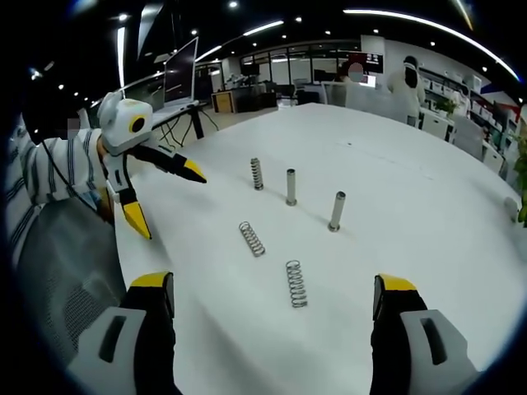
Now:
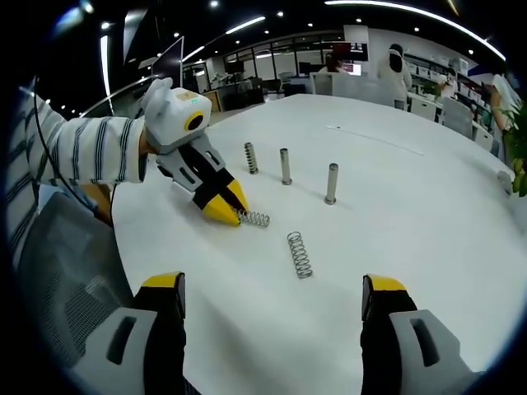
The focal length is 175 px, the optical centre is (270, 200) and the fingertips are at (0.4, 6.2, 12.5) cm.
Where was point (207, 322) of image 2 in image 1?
[201, 327]
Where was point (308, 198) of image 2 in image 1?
[311, 223]
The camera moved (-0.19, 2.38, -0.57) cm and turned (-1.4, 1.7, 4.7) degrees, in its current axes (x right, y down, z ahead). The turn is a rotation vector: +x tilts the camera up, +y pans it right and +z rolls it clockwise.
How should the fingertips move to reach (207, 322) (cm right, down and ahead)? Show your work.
Same point in image 1: (201, 327)
Lens distortion: too large to triangulate
Estimated depth ≈ 13.3 cm
Right of the camera ≈ -6.2 cm
Down from the camera ≈ 11.9 cm
From the fingertips = (right, down, depth) − fingertips = (-6.2, 11.9, 13.3) − (0.4, 6.2, 12.5) = (-6.6, 5.7, 0.8) cm
Would the fingertips close on that exact spot? no
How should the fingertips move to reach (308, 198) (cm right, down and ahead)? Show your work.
Same point in image 1: (311, 223)
Lens distortion: small
Corrected for the turn = (311, 223) rotated by (1.4, -1.7, -4.7) degrees = (307, 215)
Disparity in y = 215 − 198 = 17 px
Pixels from centre = 215 − 200 = 15 px
Depth = (focal length × move down − pixels from centre × move ahead) / disparity = (175 × 2.38 − 15 × (-0.57)) / 17 = (416.5 − (-8.55)) / 17 = 425.05 / 17 = 25.0 cm
Right of the camera = (x − centre x) × depth / focal length = (308 − 270) × 25.0 / 175 = 5.4 cm
Down from the camera = (y − centre y) × depth / focal length = (198 − 200) × 25.0 / 175 = -0.3 cm
From the fingertips = (right, down, depth) − fingertips = (5.4, -0.3, 25.0) − (0.4, 6.2, 12.5) = (5.0, -6.5, 12.5) cm
Would the fingertips close on that exact spot? no
